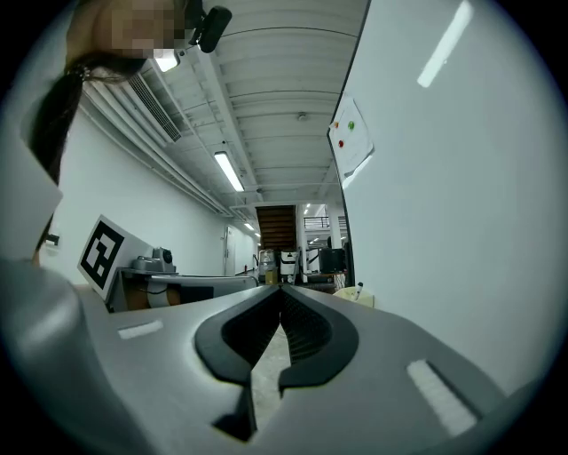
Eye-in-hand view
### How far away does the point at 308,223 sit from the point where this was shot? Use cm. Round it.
319 centimetres

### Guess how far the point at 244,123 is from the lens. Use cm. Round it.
132 centimetres

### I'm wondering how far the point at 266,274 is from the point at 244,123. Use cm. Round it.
309 centimetres

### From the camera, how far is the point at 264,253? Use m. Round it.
3.74 metres

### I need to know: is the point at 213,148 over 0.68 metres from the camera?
yes

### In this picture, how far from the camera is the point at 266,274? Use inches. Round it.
127 inches

